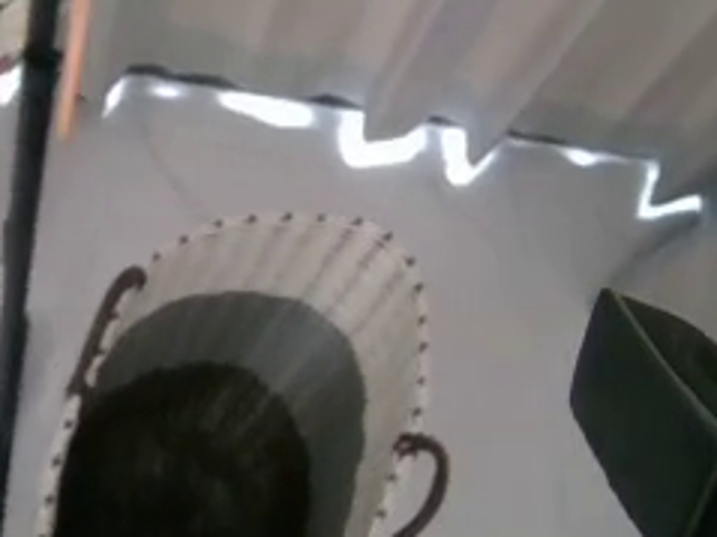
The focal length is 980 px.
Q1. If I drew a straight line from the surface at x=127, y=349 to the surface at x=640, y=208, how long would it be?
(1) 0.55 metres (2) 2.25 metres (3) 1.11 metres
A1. (3) 1.11 metres

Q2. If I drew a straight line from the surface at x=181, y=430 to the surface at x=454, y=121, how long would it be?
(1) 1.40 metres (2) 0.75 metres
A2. (2) 0.75 metres

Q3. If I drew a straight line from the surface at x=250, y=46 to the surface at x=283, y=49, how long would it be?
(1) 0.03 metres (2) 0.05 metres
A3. (2) 0.05 metres

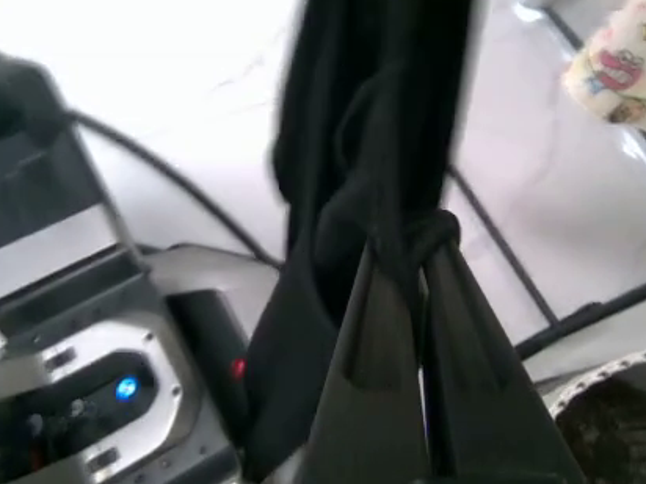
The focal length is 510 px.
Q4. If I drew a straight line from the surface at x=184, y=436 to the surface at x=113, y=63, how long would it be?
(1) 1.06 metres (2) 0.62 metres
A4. (1) 1.06 metres

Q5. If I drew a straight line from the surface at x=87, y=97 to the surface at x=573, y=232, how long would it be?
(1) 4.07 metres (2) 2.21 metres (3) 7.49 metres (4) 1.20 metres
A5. (4) 1.20 metres

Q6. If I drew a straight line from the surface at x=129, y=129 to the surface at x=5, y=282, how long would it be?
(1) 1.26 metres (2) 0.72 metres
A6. (2) 0.72 metres

